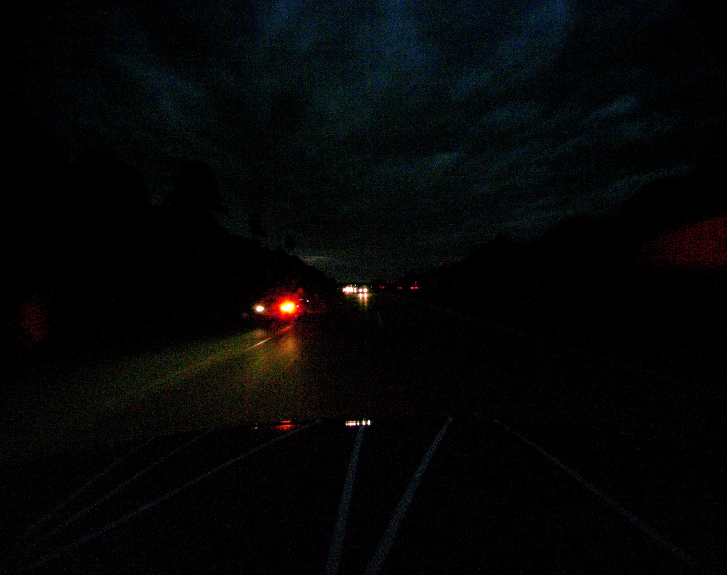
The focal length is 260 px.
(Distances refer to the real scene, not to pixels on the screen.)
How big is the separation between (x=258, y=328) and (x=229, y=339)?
7.30ft

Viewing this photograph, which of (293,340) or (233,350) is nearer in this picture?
(233,350)

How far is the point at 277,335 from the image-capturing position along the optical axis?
9.38 metres

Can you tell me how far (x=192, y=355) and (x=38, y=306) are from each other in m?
18.3

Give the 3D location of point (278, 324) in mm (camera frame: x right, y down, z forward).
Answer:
(-4182, 1632, 12289)

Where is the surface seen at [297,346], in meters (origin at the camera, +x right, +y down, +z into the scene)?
(-2.01, 1.64, 7.55)

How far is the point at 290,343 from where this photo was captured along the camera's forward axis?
7936mm

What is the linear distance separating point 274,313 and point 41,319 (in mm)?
14311

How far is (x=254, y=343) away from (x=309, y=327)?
125 inches

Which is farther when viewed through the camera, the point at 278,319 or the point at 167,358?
the point at 278,319

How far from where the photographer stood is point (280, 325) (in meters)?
11.9

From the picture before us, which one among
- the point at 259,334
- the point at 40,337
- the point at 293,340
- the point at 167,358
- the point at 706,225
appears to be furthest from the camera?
the point at 706,225

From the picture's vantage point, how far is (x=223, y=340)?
8793mm

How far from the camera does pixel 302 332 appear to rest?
9725mm

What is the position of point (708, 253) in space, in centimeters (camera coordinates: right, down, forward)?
(4328, -458, 3220)

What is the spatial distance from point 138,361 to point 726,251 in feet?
182

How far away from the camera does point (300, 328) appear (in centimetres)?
1085

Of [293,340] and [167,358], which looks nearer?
[167,358]

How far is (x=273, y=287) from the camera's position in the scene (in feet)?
201

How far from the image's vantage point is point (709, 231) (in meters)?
33.2

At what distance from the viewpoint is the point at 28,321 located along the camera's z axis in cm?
1375

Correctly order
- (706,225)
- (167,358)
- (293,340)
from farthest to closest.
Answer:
1. (706,225)
2. (293,340)
3. (167,358)

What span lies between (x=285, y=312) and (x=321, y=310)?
681 cm
